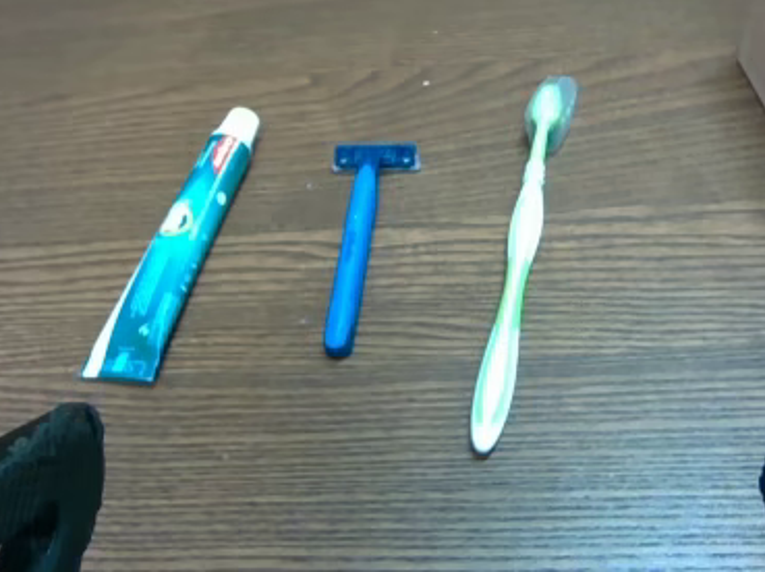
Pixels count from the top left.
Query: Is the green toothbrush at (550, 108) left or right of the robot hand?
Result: Right
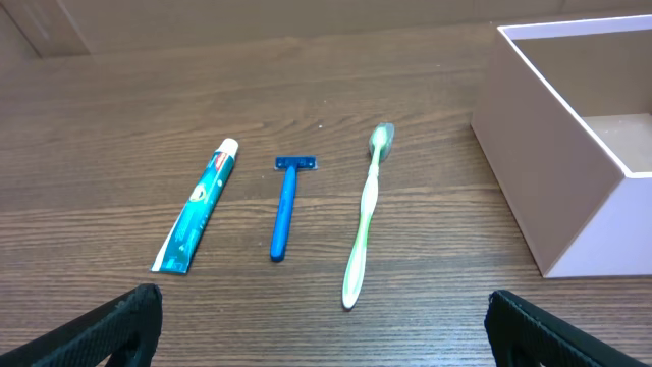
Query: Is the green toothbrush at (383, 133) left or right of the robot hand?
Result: Right
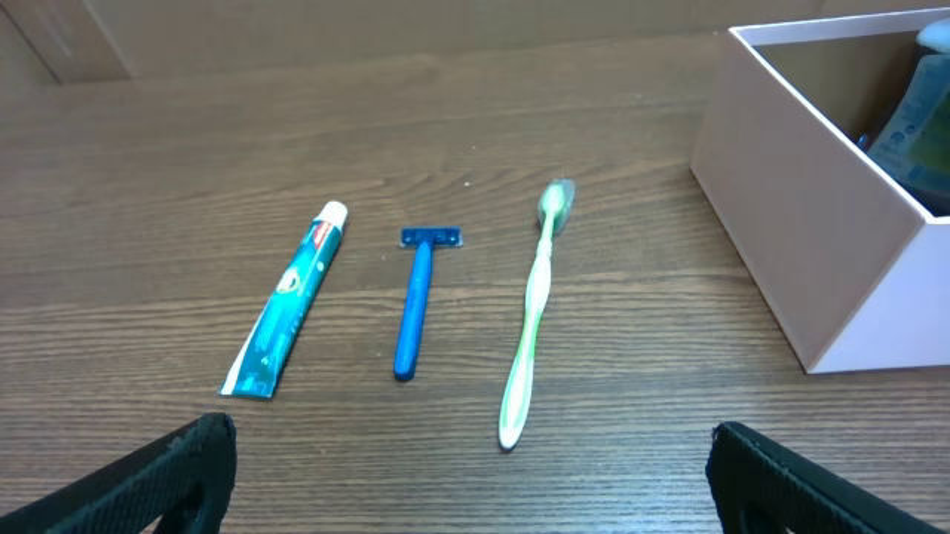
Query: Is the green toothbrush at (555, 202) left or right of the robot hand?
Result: Right
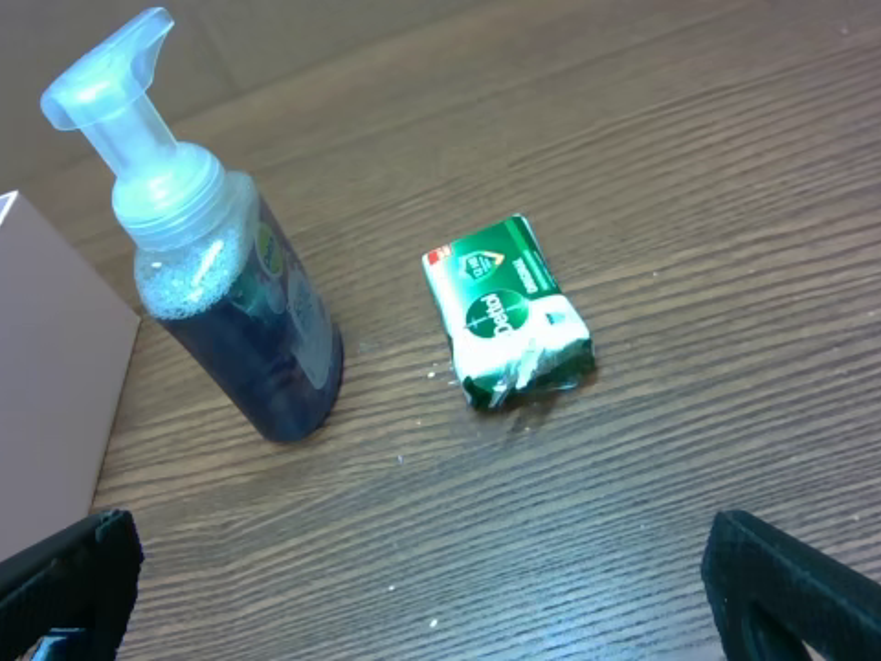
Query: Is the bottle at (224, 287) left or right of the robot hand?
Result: Left
